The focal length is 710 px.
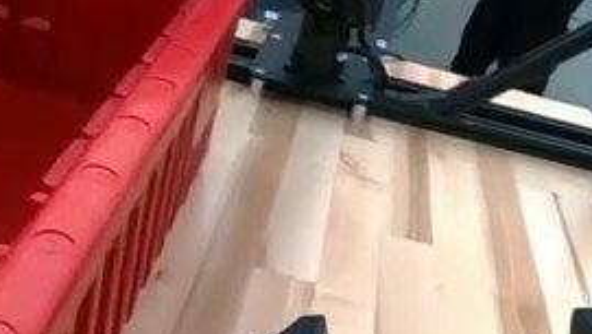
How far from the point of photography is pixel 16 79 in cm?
62.5

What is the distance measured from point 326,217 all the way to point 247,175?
0.262 ft

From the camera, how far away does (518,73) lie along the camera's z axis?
0.727m

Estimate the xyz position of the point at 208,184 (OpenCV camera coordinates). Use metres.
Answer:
(-0.068, 0.015, 0.585)

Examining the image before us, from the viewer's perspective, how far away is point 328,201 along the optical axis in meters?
0.598

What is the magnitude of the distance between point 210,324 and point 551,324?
0.254m

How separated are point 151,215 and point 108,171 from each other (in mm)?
201

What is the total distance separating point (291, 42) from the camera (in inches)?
32.30

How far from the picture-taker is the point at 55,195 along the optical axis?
18.8 centimetres

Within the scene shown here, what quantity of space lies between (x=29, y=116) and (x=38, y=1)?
0.090m

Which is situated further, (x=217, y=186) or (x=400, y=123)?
(x=400, y=123)

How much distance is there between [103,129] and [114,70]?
40.3 cm

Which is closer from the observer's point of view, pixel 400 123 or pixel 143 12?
pixel 143 12

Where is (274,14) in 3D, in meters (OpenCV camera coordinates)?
(-0.023, -0.183, 0.885)

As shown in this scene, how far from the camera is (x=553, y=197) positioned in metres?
0.686

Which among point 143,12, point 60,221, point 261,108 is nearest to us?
point 60,221

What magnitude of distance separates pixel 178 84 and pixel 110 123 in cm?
3.9

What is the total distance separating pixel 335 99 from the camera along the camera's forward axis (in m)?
0.753

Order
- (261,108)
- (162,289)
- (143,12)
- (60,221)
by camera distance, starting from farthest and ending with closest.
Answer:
1. (261,108)
2. (143,12)
3. (162,289)
4. (60,221)

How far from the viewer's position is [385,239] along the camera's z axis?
22.37 inches

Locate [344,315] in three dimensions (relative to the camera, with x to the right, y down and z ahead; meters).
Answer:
(0.034, 0.102, 0.480)

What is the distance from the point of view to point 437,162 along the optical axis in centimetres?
70.3

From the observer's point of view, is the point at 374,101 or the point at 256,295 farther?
the point at 374,101
